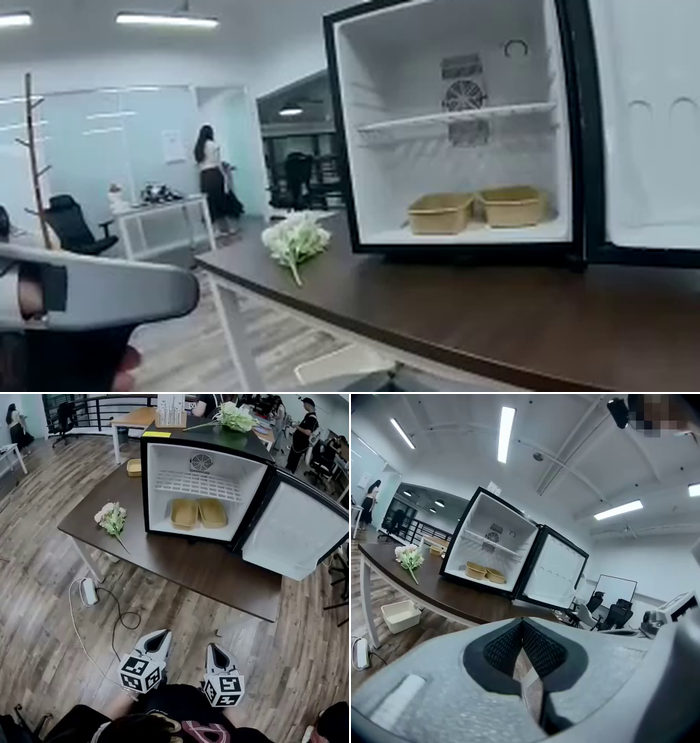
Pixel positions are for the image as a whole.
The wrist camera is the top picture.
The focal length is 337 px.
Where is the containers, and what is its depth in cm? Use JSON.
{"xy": [436, 216], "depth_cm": 59.8}
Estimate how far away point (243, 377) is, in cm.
90.9
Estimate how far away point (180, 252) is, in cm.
384.9
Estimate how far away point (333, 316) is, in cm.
48.5
